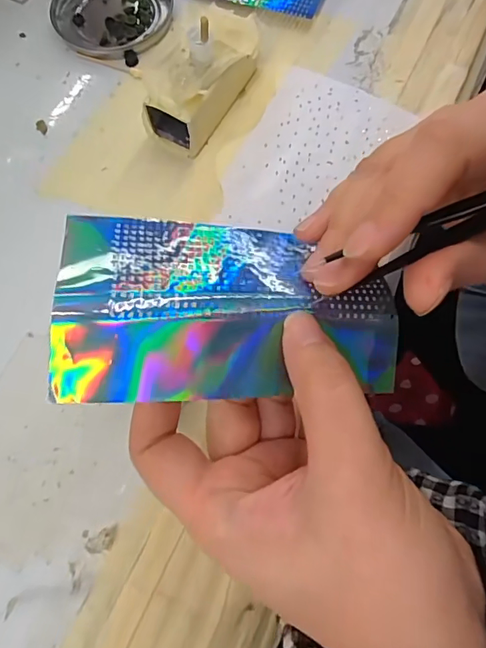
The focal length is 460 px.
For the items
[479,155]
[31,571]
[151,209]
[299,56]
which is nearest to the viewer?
[479,155]

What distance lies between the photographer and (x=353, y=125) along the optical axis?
0.26 metres

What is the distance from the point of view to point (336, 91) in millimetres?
270

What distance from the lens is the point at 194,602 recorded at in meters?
0.20

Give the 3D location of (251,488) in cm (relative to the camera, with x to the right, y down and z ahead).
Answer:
(0.3, 5.2, 16.3)

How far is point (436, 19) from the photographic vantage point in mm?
279

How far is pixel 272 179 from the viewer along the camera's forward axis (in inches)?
10.09

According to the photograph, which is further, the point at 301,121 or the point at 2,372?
the point at 301,121

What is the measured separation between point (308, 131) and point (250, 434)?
18.0 cm

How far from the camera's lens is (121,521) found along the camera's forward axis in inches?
8.50

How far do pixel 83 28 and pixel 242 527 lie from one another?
313 mm

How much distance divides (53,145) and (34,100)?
0.04m

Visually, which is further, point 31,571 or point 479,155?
point 31,571

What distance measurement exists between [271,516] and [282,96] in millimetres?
232

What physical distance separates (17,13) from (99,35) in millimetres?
63

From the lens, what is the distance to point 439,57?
275mm

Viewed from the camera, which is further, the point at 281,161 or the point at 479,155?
the point at 281,161

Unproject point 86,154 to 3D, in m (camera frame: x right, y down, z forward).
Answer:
(-0.093, -0.104, 0.264)

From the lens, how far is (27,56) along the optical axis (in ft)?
0.93

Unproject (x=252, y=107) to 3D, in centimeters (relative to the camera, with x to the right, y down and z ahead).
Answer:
(0.6, -13.5, 26.8)

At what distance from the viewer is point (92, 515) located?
0.713 ft

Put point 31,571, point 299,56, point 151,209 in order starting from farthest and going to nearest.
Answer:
point 299,56 > point 151,209 > point 31,571

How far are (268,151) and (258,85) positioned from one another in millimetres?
49
